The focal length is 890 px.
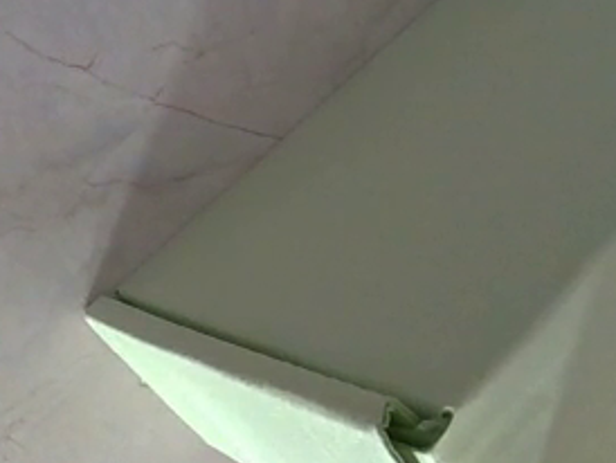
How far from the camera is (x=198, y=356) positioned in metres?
0.131

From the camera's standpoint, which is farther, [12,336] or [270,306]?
[12,336]

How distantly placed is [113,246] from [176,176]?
0.76 inches

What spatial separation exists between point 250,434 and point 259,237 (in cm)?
3.5

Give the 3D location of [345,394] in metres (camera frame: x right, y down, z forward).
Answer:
(0.004, 0.019, 0.101)

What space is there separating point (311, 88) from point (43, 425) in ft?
0.295

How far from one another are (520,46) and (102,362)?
0.098m

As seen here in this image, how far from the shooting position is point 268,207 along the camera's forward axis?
0.163 meters

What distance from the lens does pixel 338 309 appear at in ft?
0.391

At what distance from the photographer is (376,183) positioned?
0.478 feet

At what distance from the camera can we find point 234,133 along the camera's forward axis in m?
0.184

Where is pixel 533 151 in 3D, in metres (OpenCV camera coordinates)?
(0.031, -0.011, 0.126)

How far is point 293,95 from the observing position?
19.1 centimetres

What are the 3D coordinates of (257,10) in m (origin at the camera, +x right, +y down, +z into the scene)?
(-0.011, -0.046, 0.186)

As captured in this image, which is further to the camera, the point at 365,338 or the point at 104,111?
the point at 104,111

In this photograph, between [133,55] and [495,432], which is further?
[133,55]

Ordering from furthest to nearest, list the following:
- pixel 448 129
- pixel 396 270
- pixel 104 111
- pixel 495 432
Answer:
pixel 104 111
pixel 448 129
pixel 396 270
pixel 495 432

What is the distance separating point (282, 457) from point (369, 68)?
9.5 centimetres

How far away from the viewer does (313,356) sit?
0.113 meters

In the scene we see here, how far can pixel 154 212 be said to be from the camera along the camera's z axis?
176 mm

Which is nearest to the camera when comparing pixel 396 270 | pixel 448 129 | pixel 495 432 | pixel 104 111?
pixel 495 432

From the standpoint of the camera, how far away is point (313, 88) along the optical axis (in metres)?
0.193

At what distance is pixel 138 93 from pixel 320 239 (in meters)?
0.056
